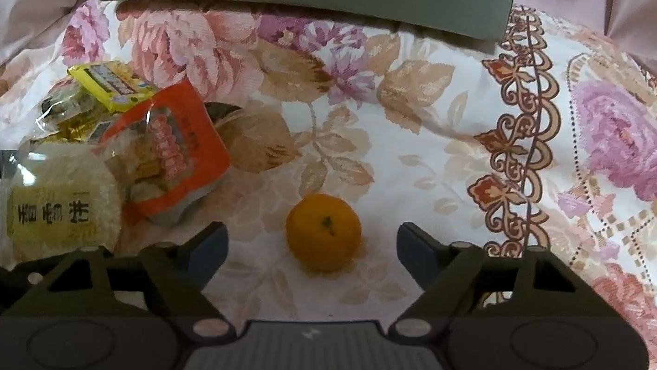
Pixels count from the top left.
Scanning the picture left to right like English text, which would you reach first, the small orange located at (323, 231) or the rice cracker?
The rice cracker.
If this photo were rotated 90 degrees clockwise, would the small orange located at (323, 231) be above or below the rice cracker?
Below.
